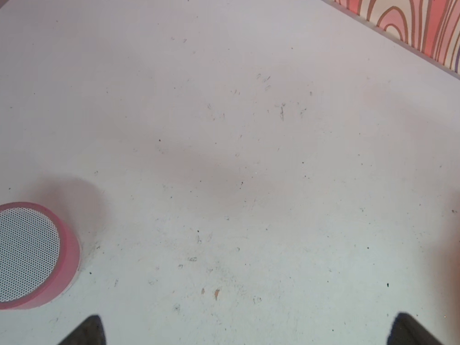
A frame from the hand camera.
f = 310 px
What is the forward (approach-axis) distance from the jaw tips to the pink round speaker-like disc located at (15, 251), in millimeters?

89 millimeters.

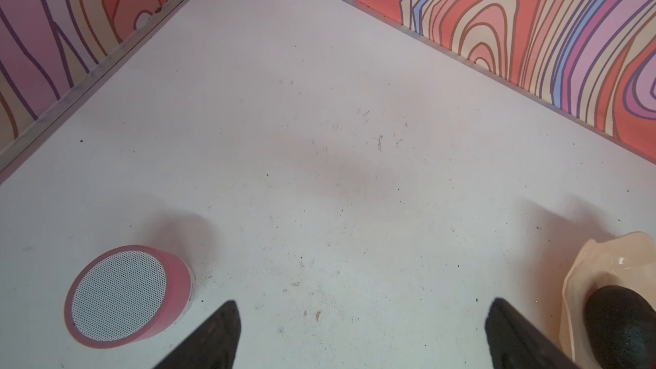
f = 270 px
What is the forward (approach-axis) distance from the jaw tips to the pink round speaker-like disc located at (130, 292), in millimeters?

70 millimeters.

